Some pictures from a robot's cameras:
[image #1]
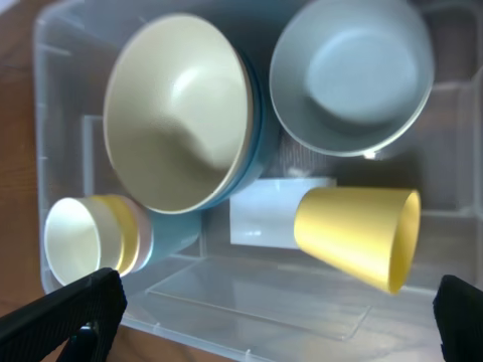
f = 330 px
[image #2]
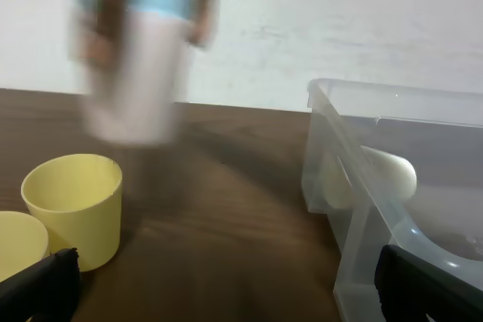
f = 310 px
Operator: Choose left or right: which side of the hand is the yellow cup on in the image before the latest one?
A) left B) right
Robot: B
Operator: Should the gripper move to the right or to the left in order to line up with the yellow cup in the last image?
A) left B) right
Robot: A
